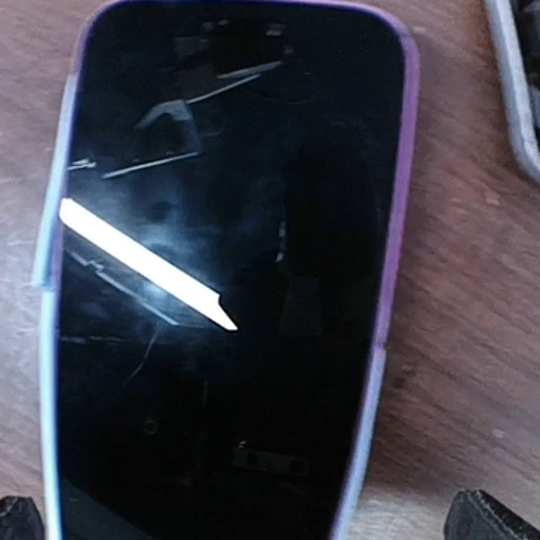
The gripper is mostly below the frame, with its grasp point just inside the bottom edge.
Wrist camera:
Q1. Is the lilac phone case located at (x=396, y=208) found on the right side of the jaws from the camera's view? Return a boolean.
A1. true

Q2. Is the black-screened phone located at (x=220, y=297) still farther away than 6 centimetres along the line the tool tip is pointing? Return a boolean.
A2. false

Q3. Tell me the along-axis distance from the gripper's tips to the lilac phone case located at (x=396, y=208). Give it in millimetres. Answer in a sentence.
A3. For the fingertips to be even with the lilac phone case located at (x=396, y=208), the arm must advance 28 millimetres.

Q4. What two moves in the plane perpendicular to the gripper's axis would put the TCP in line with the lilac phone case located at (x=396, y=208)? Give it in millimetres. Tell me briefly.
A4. It's 30 millimetres right and 59 millimetres up.

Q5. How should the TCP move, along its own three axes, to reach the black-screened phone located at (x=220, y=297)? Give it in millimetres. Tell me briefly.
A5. It's 5 millimetres left, 40 millimetres up and 28 millimetres forward.

